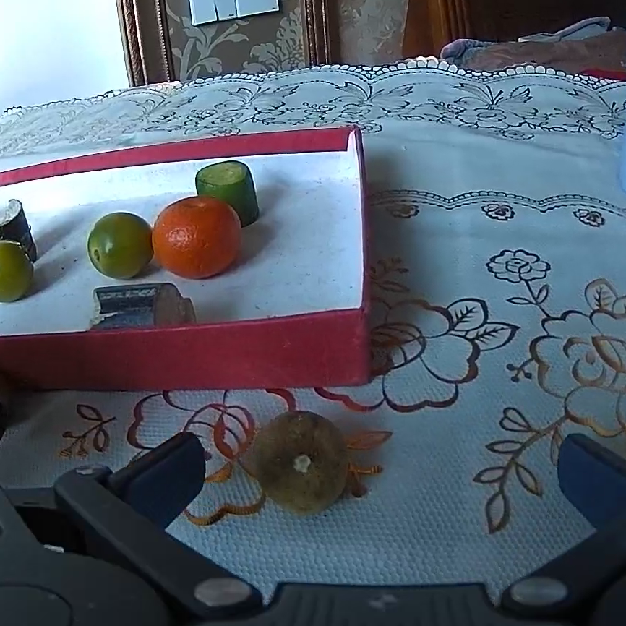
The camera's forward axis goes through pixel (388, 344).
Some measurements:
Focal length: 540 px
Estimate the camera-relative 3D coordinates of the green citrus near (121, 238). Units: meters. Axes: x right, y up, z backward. (-0.122, 0.032, -0.234)
